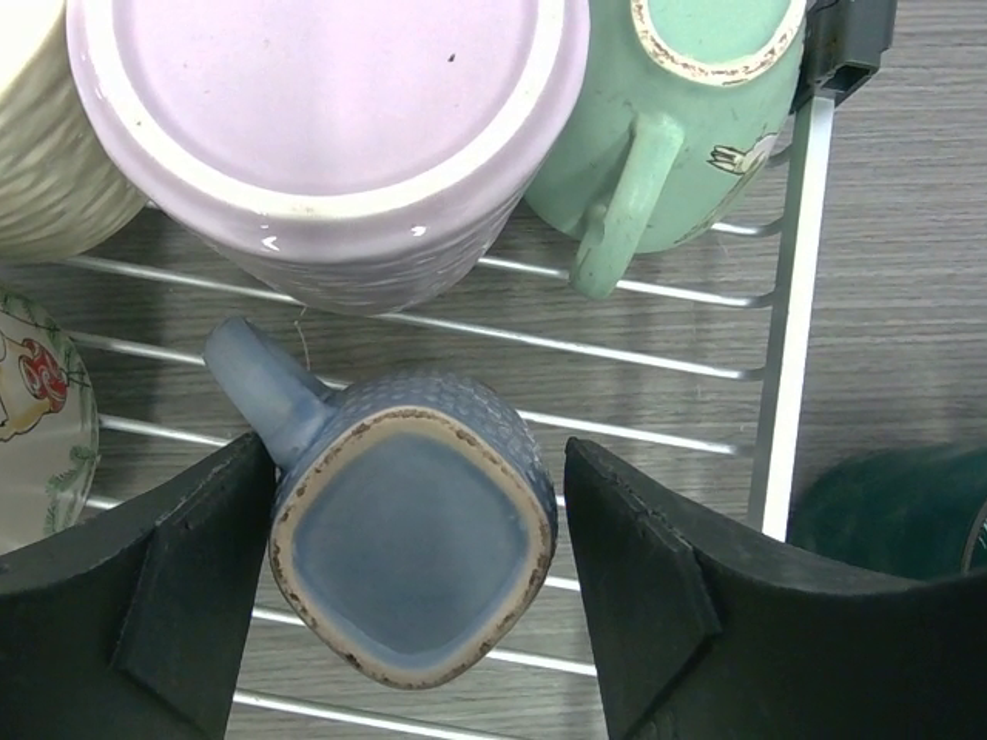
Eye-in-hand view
### Is the pale green mug seen at column 662, row 150 right of the gripper or left of it?
Right.

### In this image, how far are the gripper's fingertips from the dark teal mug seen at column 921, row 512?
Around 0.141m.

### Along the gripper's pointing direction, would the pale green mug seen at column 662, row 150 lie beyond a 0.03m advance?
Yes.

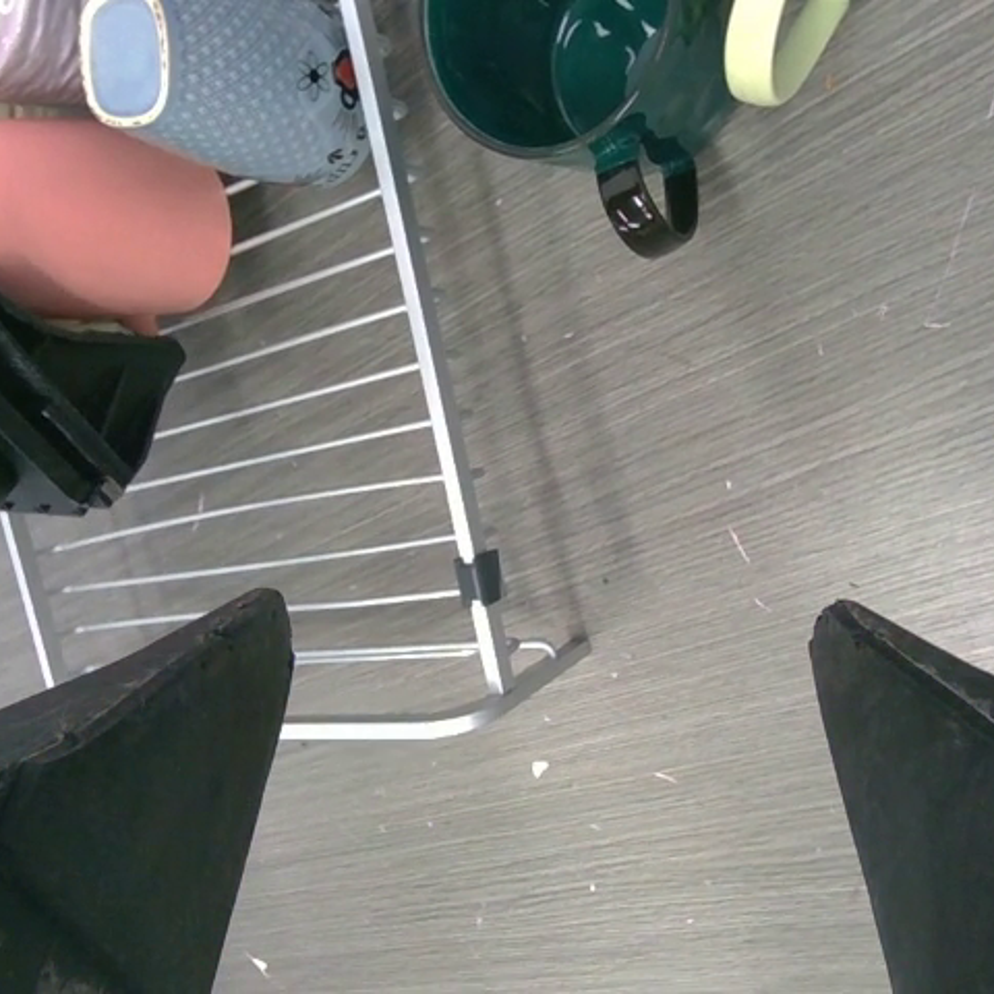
### In this image, how far are the gripper's fingertips from the dark teal mug seen at column 580, row 81?
Around 0.265m.

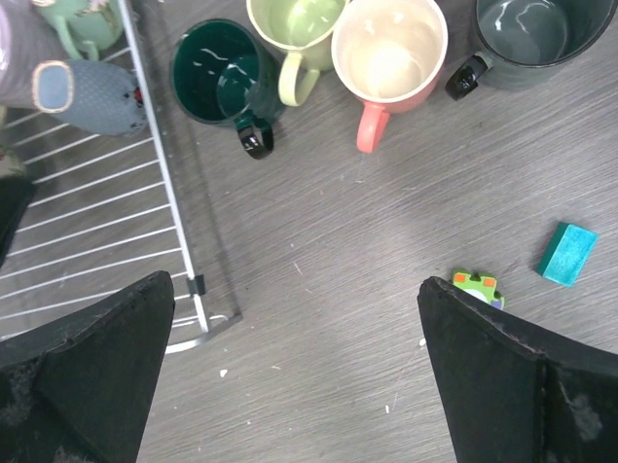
### In this image, how far are the gripper's fingertips from the teal block seen at column 570, row 246?
Around 0.303m.

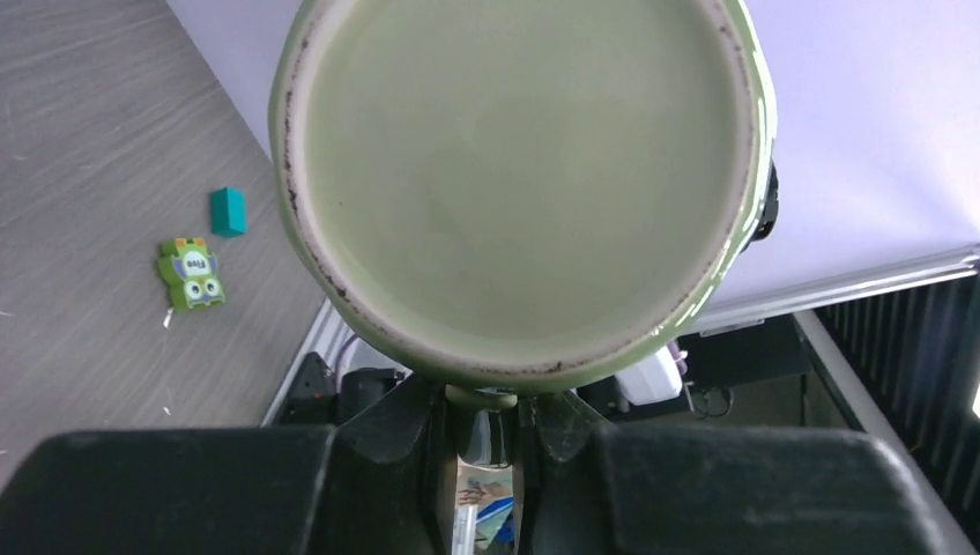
### In this image, how far are the gripper's fingertips from the pale green cup seen at column 521, row 141?
Around 0.086m.

